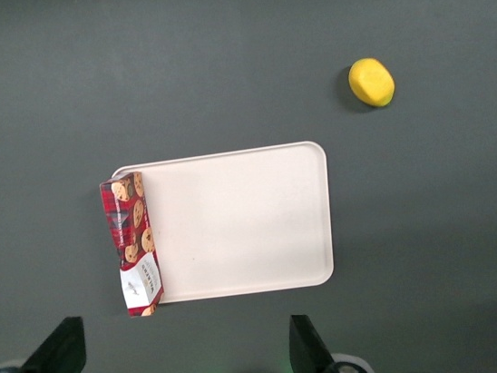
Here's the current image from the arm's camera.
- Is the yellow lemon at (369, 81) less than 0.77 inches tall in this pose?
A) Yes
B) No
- B)
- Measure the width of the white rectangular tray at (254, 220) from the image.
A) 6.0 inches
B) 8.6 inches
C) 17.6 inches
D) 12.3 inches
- D)
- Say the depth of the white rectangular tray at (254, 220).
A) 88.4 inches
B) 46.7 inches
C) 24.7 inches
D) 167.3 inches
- C)
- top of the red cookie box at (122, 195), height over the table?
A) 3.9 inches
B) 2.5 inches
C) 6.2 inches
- A)
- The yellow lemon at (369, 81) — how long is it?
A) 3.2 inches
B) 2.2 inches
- A)
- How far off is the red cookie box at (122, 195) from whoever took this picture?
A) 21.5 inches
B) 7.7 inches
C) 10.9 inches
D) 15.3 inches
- A)
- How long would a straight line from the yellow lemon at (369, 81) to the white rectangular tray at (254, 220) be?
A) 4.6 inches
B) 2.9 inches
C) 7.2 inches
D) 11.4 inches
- D)
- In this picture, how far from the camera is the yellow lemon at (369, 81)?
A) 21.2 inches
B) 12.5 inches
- A)
